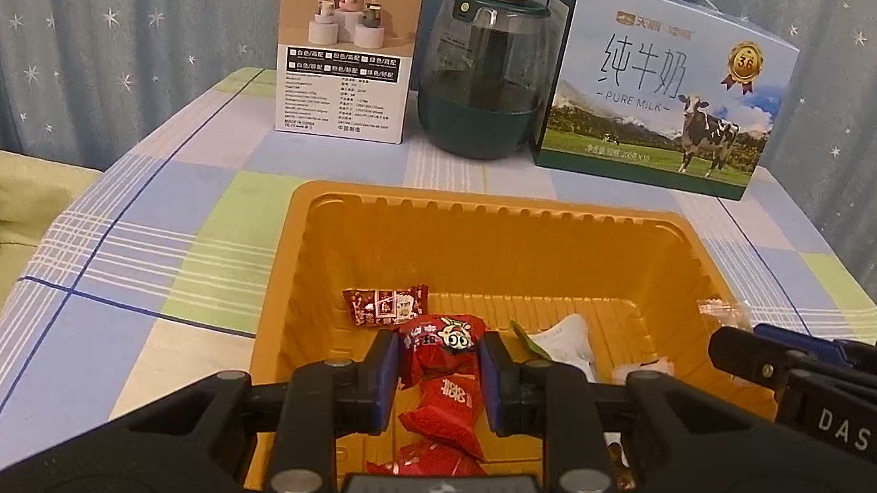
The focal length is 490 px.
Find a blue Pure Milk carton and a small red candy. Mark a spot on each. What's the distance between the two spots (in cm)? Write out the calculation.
Blue Pure Milk carton: pixel (665, 88), depth ≈ 46.1 cm
Small red candy: pixel (385, 307), depth ≈ 29.4 cm
Difference across the image ≈ 32.8 cm
Depth difference = 46.1 - 29.4 = 16.7 cm
Straight-line distance = √(difference across the image² + depth difference²) = √(32.8² + 16.7²) = 36.8 cm
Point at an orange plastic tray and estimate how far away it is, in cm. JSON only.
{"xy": [487, 233], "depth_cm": 31.6}
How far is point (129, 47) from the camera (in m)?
0.651
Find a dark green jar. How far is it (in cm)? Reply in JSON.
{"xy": [487, 74], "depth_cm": 44.8}
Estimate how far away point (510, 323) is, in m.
0.316
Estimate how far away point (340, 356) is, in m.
0.279
